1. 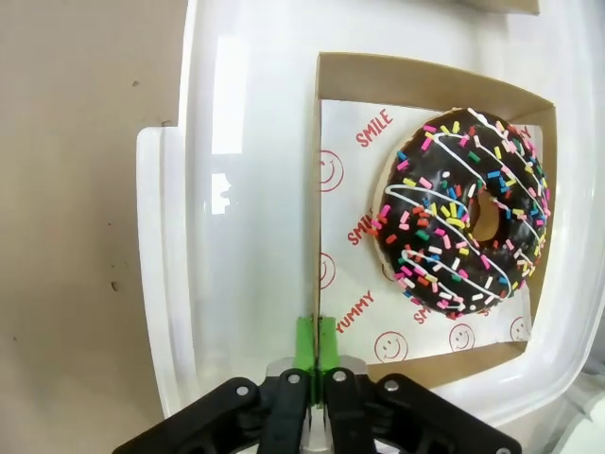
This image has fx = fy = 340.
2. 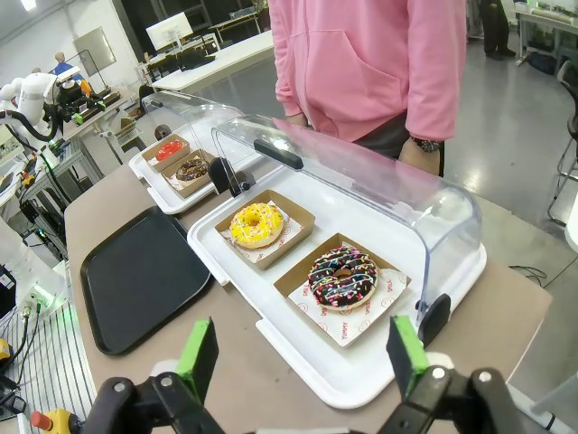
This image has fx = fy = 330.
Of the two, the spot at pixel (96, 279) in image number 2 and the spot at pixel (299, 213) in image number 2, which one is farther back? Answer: the spot at pixel (96, 279) in image number 2
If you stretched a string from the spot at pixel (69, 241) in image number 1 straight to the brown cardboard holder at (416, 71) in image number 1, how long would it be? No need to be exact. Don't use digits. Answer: eighteen centimetres
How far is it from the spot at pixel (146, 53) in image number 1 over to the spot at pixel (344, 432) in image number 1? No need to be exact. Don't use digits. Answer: sixteen centimetres
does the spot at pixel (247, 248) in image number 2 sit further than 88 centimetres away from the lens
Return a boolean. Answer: false
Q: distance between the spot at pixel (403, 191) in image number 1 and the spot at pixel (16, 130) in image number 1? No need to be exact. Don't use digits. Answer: twenty centimetres
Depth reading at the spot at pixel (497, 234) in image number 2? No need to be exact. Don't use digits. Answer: one hundred thirty-five centimetres
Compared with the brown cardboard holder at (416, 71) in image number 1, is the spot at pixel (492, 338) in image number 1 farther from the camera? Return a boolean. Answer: true
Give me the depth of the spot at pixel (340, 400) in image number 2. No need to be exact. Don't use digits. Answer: thirty-three centimetres
